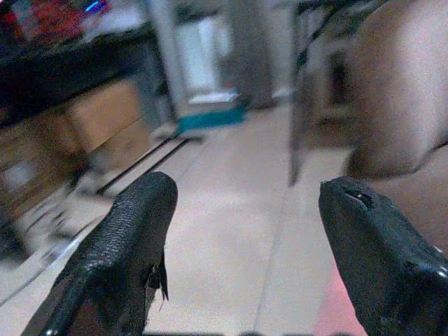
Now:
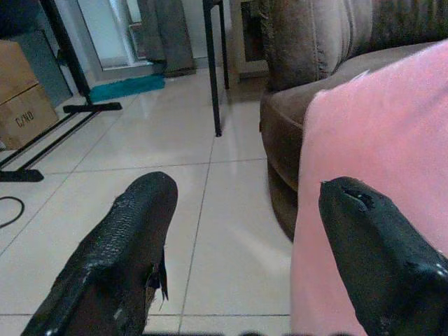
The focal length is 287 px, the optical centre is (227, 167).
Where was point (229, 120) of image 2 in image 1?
[305, 167]
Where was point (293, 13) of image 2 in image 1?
[382, 120]
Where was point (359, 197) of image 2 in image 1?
on the gripper
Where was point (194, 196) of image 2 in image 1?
[265, 246]
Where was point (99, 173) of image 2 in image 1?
[183, 207]
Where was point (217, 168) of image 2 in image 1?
[289, 219]
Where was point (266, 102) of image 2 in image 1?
hidden
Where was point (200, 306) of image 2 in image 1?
out of view
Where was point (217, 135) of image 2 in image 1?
[291, 183]
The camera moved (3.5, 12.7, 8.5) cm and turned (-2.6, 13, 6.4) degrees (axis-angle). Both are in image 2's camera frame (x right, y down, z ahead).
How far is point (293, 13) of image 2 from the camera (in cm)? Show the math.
In image 1: (382, 120)
Lens distortion: small
Without the rotation = (382, 120) rotated by (2.6, -13, -6.4) degrees = (301, 99)
Parallax in y = 99 - 13 = 86 px
Pixels from centre = 99 - 167 = -68 px
Depth = (focal length * move down - pixels from centre * move ahead) / parallax = (287 * 12.7 - (-68) * 8.5) / 86 = (3644.9 - (-578)) / 86 = 4222.9 / 86 = 49.1 cm
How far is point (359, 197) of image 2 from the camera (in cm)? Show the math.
In image 1: it moves with the camera, so can't triangulate
Depth by eye: about 7.8 cm
